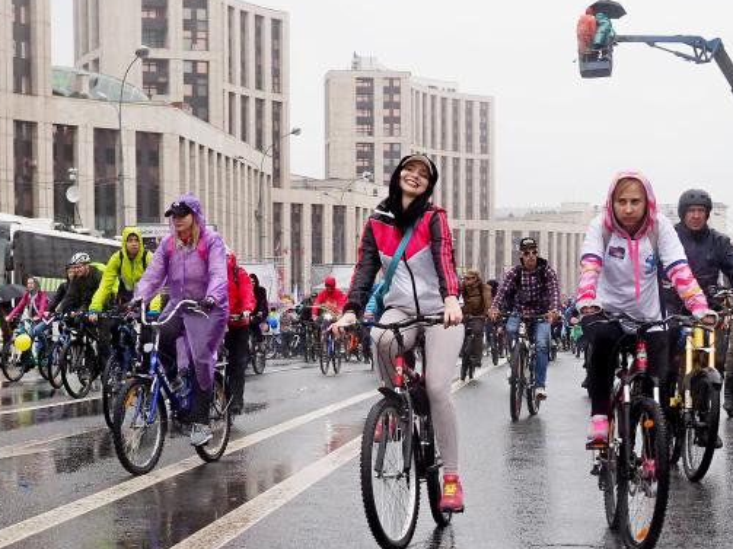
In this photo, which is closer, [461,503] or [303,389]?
[461,503]

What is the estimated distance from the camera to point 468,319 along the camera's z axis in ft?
57.0

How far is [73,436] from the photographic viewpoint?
1198cm

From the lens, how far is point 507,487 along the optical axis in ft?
28.1

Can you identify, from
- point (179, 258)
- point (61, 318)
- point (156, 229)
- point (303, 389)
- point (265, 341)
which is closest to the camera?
point (179, 258)

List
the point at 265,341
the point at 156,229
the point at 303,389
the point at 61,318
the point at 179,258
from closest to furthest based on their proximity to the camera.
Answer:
the point at 179,258
the point at 61,318
the point at 303,389
the point at 265,341
the point at 156,229

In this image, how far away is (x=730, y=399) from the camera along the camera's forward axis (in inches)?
525

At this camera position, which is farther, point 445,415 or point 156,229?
point 156,229

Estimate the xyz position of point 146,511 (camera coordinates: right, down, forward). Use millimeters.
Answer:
(-1144, 1235, 7533)

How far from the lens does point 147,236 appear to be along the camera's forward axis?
4782cm

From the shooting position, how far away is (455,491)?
692cm

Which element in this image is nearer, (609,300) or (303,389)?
(609,300)

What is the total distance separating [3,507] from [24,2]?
75.0 metres

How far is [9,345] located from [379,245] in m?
18.0

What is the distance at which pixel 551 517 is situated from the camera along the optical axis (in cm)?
732

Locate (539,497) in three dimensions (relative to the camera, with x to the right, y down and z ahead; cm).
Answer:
(97, 124, 809)

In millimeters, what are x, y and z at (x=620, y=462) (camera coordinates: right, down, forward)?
(1118, 829, 6417)

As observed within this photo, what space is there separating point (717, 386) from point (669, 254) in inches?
75.3

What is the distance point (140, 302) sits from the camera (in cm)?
956

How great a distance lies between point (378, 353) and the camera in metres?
6.77

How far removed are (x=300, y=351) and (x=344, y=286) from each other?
11.6 meters

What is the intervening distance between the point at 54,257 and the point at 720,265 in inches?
1058

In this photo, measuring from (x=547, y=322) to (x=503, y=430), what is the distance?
2.37 metres
